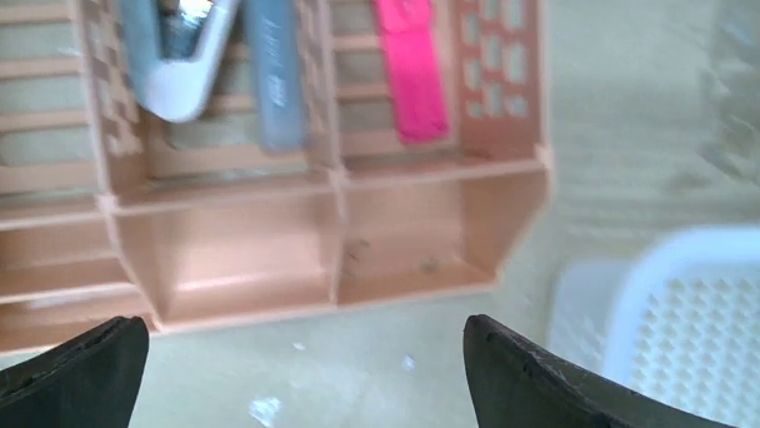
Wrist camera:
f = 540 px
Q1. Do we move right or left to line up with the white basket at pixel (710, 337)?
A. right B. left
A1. A. right

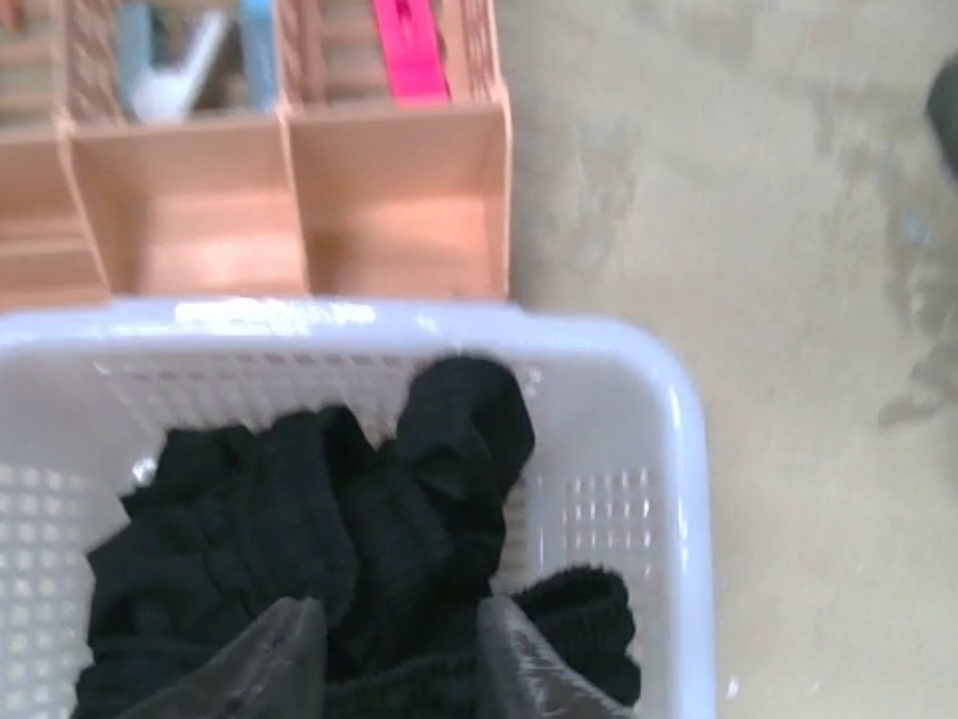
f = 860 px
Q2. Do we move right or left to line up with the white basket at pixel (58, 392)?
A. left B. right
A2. A. left

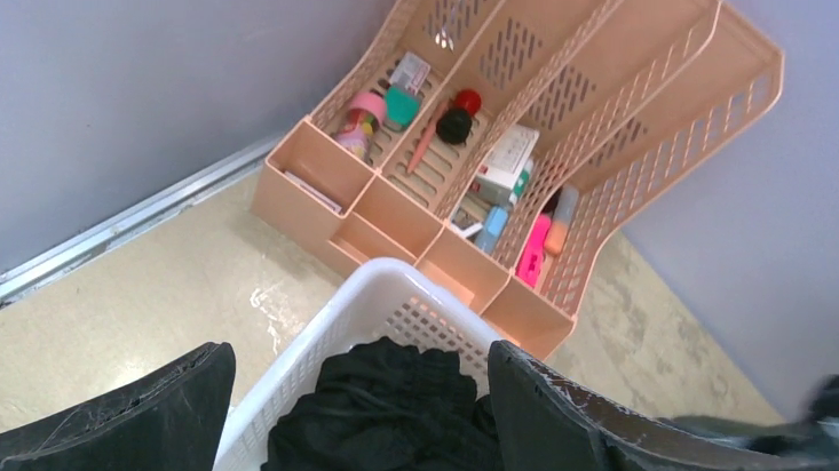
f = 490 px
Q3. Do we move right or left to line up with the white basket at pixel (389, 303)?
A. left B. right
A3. B. right

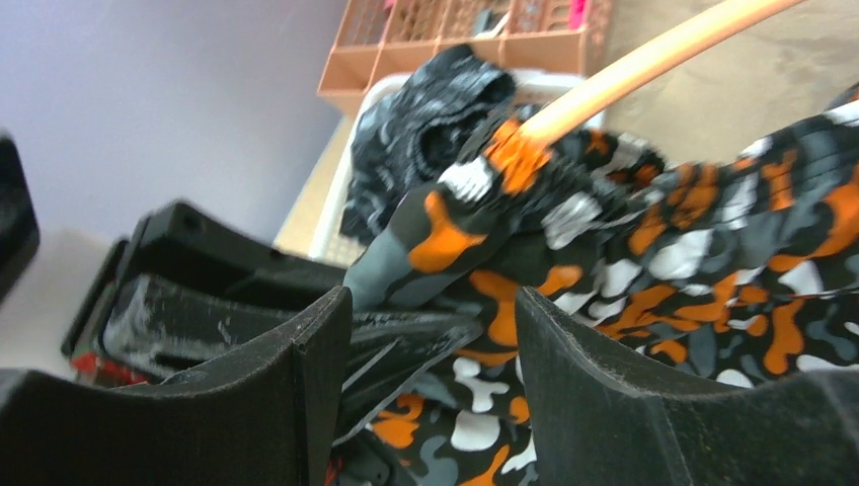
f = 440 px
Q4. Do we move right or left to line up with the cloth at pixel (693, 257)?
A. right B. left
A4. A. right

